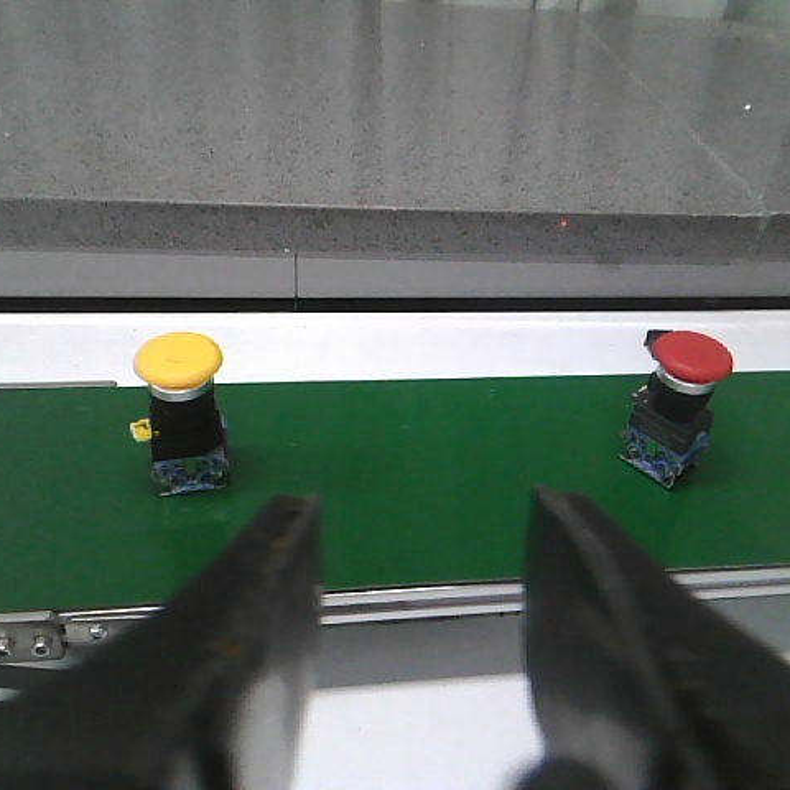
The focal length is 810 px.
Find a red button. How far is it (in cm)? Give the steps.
Location: (693, 357)
Edges: (654, 357), (731, 357)
Size in the image = 731 - 654 = 77 px
Real size ≈ 3.8 cm
Distance from the camera = focal length × real size / size in the image = 810 × 3.8 / 77 = 40.0 cm
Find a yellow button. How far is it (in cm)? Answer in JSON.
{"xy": [178, 361], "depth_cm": 36.7}
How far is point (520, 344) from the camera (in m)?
0.64
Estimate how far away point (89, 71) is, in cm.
79.8
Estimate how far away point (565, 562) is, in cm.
10.5
